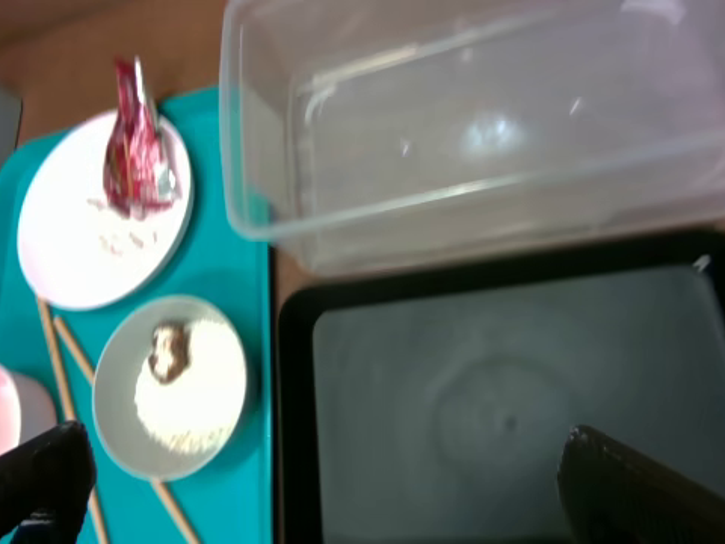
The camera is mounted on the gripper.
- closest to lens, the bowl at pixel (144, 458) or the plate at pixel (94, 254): the bowl
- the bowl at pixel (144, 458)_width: 110 mm
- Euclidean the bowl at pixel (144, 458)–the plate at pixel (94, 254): 194 mm
